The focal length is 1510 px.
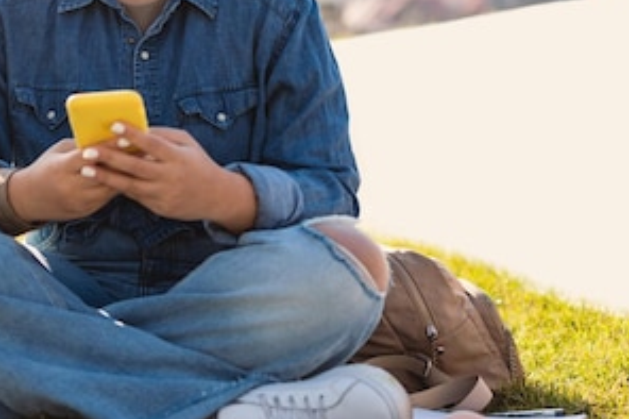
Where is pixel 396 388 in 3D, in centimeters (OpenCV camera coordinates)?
(14, 31, 271)

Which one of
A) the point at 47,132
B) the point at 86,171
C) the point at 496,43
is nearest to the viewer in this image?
the point at 86,171

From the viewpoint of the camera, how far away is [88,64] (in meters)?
3.01

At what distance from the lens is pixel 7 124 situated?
308 centimetres

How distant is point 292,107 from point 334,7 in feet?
47.4

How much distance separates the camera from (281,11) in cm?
301

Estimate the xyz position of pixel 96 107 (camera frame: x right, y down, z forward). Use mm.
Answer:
(-367, -172, 2531)

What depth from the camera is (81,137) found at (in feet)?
8.41

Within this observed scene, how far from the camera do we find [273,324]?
8.86ft

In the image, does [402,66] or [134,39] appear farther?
[402,66]

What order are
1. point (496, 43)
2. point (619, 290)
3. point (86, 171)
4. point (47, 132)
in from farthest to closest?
point (496, 43)
point (619, 290)
point (47, 132)
point (86, 171)

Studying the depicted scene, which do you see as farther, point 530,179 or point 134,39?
point 530,179

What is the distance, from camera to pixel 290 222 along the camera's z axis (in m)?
2.80

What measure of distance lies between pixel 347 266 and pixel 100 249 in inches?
21.9

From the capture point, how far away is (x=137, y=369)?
270 centimetres

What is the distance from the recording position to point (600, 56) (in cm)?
411

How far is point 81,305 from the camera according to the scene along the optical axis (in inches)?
109

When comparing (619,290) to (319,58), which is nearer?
(319,58)

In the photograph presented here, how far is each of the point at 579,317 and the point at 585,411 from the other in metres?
0.83

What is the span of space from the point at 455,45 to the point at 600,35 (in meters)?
1.10

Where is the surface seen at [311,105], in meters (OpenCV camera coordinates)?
(-0.01, -0.20, 2.93)

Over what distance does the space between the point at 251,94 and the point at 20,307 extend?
646mm

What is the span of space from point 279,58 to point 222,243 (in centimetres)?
39
